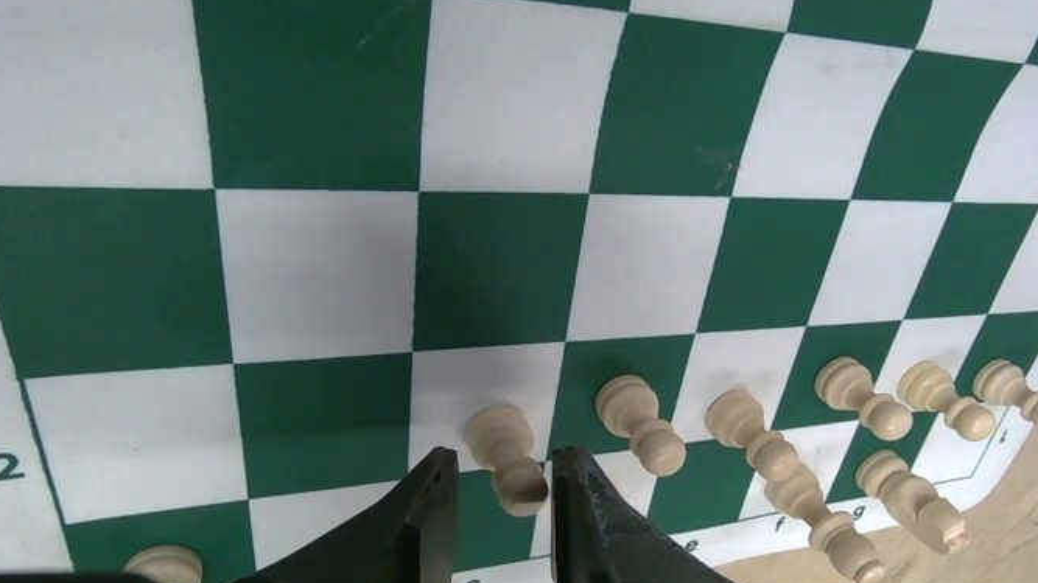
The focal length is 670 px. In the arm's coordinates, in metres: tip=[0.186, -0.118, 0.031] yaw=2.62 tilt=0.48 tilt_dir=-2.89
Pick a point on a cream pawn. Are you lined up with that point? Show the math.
Cream pawn: at (508, 454)
Spot straight below the gripper: (495, 424)
Error right in the image ≈ 0.002 m
Error up in the image ≈ -0.005 m
Image right, in the arm's axes = (cos(yaw), sin(yaw)) = (cos(2.62), sin(2.62)) = (-0.867, 0.498)
Image up, in the arm's axes = (-sin(yaw), cos(yaw)) = (-0.498, -0.867)
Move = error right × image right + error up × image up = 0.002 × (-0.867, 0.498) + (-0.005) × (-0.498, -0.867) = (0.001, 0.005) m
Goal = tip + move = (0.186, -0.118) + (0.001, 0.005) = (0.187, -0.113) m
Length of the move = √(0.001² + 0.005²) = 0.005 m
Lined up (within 0.02 m)? 0.005 < 0.02, so yes
